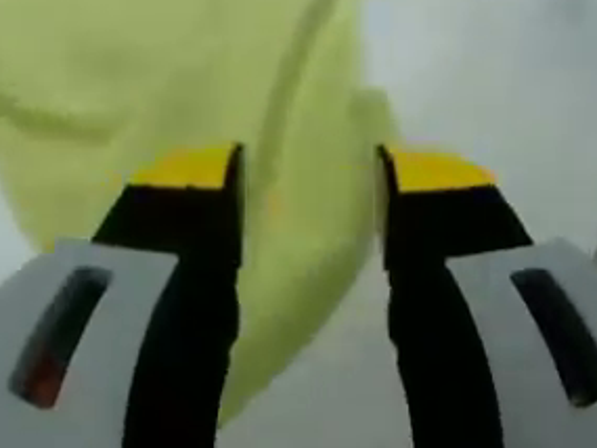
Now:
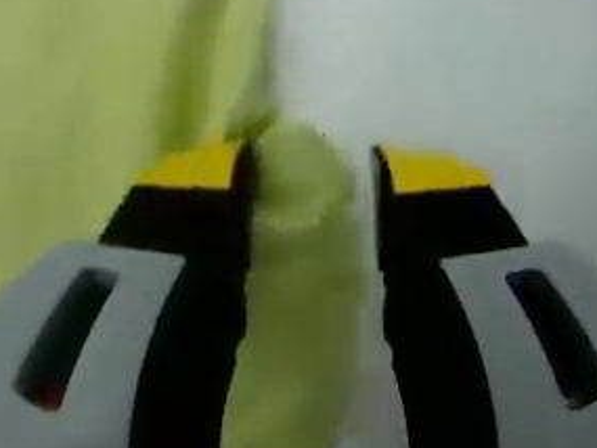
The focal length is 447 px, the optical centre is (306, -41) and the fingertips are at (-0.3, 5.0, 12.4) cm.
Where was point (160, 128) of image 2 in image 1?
[269, 117]
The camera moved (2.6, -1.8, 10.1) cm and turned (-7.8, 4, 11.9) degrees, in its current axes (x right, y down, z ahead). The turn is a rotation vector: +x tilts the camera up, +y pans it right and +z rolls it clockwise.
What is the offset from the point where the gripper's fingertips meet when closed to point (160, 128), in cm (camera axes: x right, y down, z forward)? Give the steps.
Match in image 1: (269, 117)
Lens distortion: too large to triangulate
Estimated depth ≈ 13.0 cm
Right of the camera ≈ -4.7 cm
Down from the camera ≈ 5.4 cm
From the fingertips = (right, down, depth) - fingertips = (-4.7, 5.4, 13.0) - (-0.3, 5.0, 12.4) = (-4.4, 0.4, 0.6) cm
Would closing now pinch that exact spot? maybe
